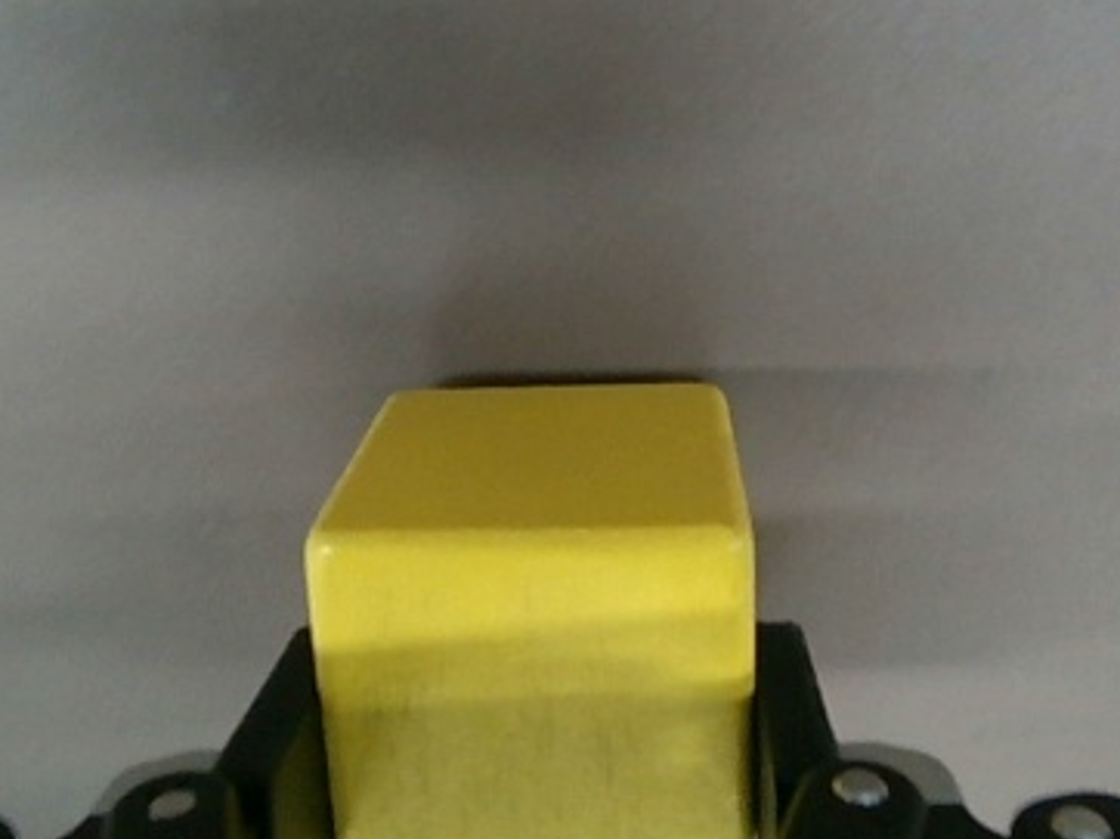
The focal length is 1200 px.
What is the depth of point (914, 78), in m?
0.168
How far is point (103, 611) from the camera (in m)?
0.196
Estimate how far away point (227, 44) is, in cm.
17.0
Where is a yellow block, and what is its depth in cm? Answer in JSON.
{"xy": [533, 552], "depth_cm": 13.4}
